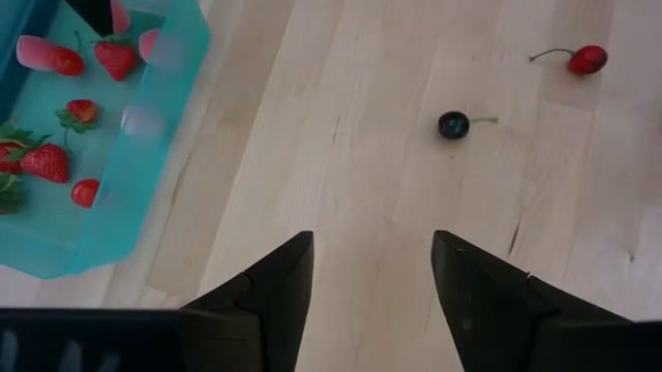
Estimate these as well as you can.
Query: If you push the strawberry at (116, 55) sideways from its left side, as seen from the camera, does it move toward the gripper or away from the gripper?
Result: Toward the gripper.
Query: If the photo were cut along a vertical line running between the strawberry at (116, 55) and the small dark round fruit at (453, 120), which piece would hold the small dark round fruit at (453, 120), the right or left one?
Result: Right.
